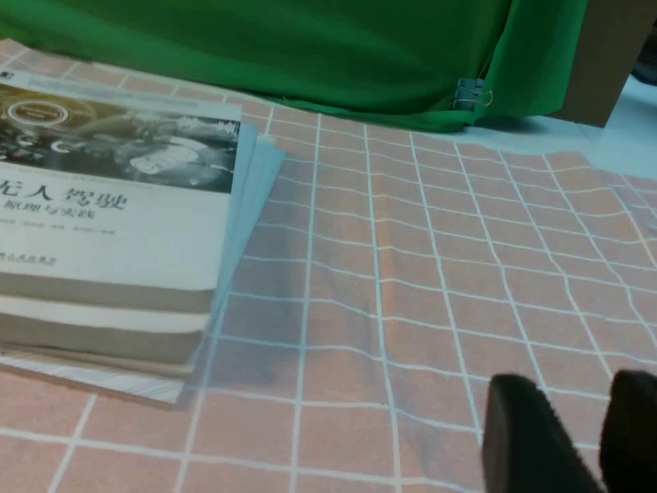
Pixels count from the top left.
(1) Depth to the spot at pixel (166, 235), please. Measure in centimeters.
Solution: around 30.6 cm
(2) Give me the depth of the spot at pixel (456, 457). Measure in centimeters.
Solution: around 25.1 cm
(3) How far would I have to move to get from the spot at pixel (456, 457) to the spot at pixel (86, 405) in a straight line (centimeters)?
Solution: around 14.9 cm
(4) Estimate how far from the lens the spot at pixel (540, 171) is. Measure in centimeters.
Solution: around 51.0 cm
